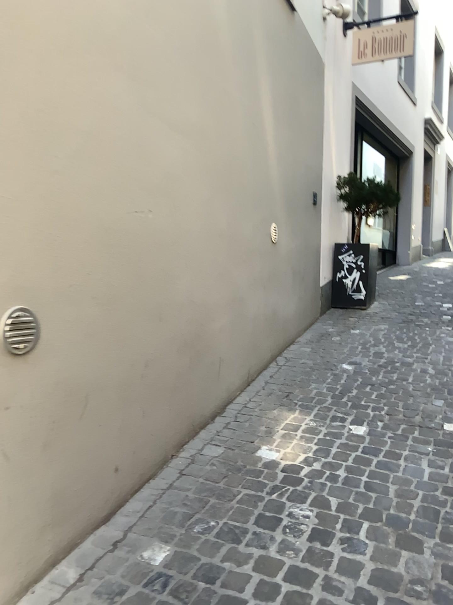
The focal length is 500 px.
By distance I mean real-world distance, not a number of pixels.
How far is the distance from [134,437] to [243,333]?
135 centimetres

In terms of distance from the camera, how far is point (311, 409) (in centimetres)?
300

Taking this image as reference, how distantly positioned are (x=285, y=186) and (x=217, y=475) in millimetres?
2683

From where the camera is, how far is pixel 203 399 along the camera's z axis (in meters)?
2.84

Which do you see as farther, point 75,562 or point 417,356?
point 417,356

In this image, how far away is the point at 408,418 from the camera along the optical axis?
110 inches

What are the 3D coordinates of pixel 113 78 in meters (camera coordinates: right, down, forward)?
(-0.44, -0.86, 1.95)

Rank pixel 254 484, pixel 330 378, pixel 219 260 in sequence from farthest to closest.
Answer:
pixel 330 378 > pixel 219 260 > pixel 254 484

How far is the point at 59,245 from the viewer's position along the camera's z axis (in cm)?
170

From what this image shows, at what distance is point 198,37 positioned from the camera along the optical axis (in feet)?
8.54

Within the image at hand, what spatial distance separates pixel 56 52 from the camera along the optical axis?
166cm

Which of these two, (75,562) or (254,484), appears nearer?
(75,562)

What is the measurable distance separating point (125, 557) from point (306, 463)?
0.96m

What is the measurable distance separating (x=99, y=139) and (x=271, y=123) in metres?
2.15

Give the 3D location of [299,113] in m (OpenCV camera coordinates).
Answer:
(0.67, -1.72, 4.64)

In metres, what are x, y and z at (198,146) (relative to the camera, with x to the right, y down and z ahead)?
(-0.15, -0.81, 2.66)

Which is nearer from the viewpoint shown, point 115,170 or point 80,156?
point 80,156

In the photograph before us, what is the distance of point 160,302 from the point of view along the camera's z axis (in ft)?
7.76

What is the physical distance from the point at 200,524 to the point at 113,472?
0.41 m

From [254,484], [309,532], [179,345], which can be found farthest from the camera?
[179,345]

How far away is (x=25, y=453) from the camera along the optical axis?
5.26 feet

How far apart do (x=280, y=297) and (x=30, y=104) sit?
9.28 feet

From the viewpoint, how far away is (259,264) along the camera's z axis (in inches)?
143
